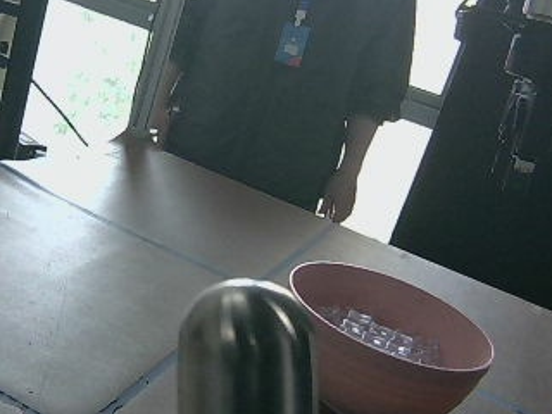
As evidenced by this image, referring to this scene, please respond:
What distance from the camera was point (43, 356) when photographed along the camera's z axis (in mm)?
679

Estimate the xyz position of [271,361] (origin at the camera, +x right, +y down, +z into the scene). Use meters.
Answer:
(-0.001, 0.023, 0.120)

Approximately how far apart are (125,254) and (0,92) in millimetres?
521

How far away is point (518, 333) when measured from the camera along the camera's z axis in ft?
3.68

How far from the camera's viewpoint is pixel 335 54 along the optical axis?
1.72 m

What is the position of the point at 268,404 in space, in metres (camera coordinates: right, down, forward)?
(-0.001, 0.029, 0.119)

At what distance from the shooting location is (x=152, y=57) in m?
1.45

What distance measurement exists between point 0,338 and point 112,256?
0.823 ft

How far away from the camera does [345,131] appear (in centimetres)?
181.9

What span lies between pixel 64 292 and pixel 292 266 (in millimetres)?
368

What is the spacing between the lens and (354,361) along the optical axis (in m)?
0.69

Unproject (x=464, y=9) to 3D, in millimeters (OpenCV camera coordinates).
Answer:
(193, -204, 842)

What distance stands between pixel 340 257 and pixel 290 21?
69.7 cm

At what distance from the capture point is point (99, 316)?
0.78 metres

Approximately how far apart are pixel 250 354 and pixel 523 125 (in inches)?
28.20

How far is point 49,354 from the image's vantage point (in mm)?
684

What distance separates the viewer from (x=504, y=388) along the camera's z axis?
0.94 meters
